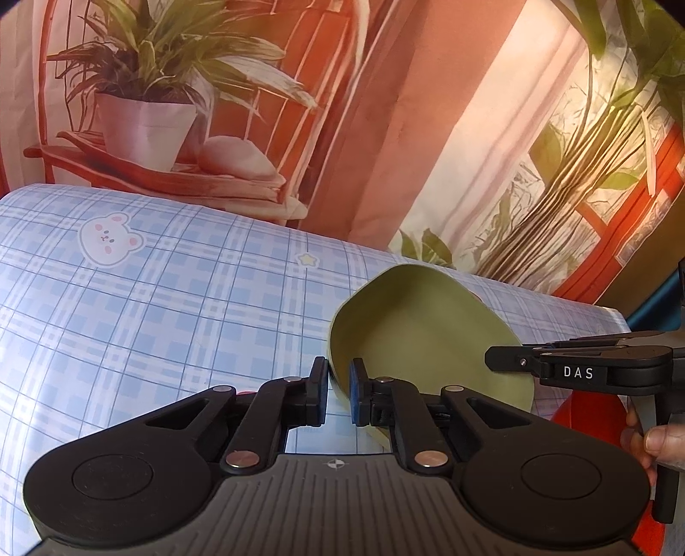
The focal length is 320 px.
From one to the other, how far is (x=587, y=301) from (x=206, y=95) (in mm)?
622

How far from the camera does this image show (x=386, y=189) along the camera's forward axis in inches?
13.79

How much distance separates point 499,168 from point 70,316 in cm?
41.6

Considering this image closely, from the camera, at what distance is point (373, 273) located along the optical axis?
0.27m

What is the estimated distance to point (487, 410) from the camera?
7.9cm

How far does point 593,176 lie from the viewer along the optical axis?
28.5 centimetres

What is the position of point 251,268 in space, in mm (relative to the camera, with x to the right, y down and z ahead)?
(-62, -14, 229)

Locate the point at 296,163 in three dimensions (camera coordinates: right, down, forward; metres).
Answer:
(-0.044, -0.136, 0.329)

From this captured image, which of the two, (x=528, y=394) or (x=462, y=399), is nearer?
(x=462, y=399)

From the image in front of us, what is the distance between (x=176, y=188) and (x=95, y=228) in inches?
5.75

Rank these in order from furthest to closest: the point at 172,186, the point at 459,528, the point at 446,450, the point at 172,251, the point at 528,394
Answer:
the point at 172,186 → the point at 172,251 → the point at 528,394 → the point at 446,450 → the point at 459,528

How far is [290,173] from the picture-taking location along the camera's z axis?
0.34 m

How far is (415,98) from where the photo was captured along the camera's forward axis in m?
0.27

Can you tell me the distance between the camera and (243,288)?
0.701 feet

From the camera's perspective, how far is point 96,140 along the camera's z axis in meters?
0.28

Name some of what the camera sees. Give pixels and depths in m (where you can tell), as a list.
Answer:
- chair (296, 132): 0.298 m
- blue plaid tablecloth (171, 308): 0.184 m
- red dish (590, 410)
- green square bowl (423, 338)

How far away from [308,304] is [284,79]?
21.0cm

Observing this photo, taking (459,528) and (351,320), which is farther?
(351,320)
